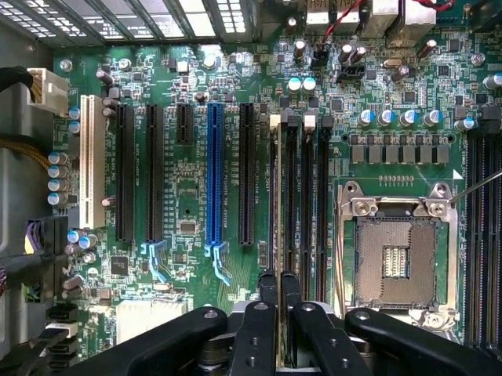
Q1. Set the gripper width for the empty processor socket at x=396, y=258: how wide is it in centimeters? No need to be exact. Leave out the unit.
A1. 5

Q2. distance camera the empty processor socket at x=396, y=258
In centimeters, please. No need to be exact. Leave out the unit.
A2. 20

